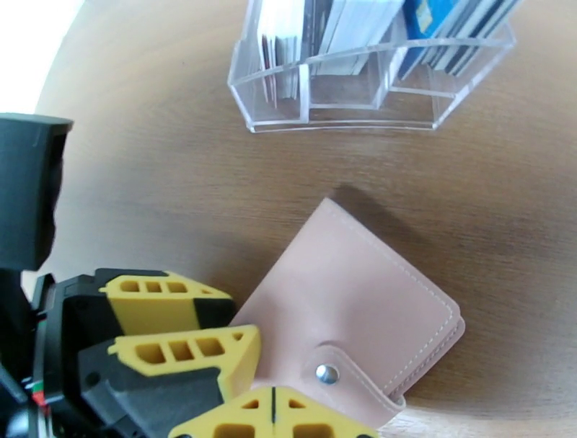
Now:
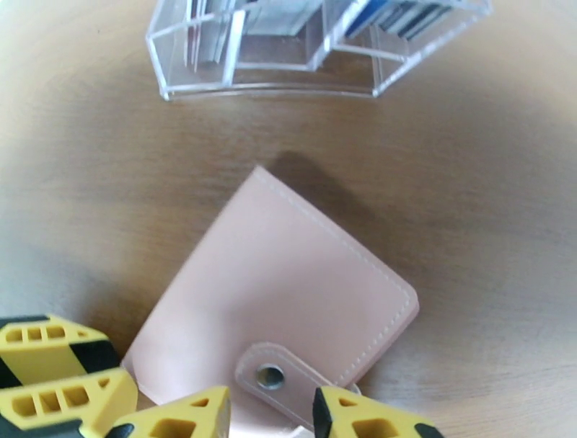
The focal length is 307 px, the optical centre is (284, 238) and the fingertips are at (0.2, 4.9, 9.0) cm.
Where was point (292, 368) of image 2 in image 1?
[347, 370]
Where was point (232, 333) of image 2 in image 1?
[303, 333]
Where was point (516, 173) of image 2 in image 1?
[567, 198]
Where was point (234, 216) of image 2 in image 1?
[310, 238]
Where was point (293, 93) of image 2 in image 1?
[362, 128]
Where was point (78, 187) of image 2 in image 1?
[174, 205]
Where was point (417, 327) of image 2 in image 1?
[472, 346]
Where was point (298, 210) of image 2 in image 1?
[357, 236]
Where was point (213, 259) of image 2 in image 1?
[291, 274]
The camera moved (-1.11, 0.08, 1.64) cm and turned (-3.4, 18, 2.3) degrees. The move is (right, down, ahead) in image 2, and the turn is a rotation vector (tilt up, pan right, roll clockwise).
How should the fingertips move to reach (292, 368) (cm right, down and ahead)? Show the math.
Same point in image 1: (347, 370)
Lens distortion: too large to triangulate
Estimated depth ≈ 10.0 cm
Right of the camera ≈ 0.3 cm
Down from the camera ≈ 4.6 cm
From the fingertips = (right, down, depth) − fingertips = (0.3, 4.6, 10.0) − (0.2, 4.9, 9.0) = (0.1, -0.3, 1.0) cm
If I closed now, would that point be between the fingertips? maybe
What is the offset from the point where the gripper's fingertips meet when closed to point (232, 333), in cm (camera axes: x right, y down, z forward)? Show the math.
Same point in image 1: (303, 333)
Lens distortion: too large to triangulate
Estimated depth ≈ 10.4 cm
Right of the camera ≈ -1.9 cm
Down from the camera ≈ 3.4 cm
From the fingertips = (right, down, depth) − fingertips = (-1.9, 3.4, 10.4) − (0.2, 4.9, 9.0) = (-2.1, -1.5, 1.4) cm
If I closed now, would that point be between the fingertips? no
